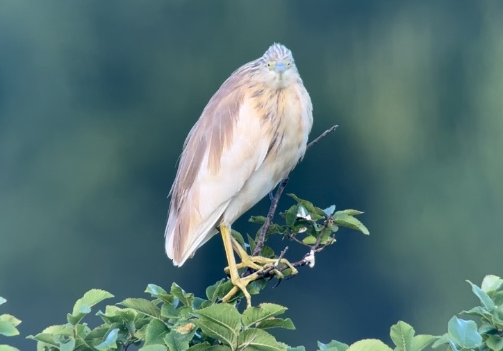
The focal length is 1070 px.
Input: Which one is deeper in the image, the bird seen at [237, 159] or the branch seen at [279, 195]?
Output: The bird is further.
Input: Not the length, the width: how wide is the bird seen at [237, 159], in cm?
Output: Something like 14 cm.
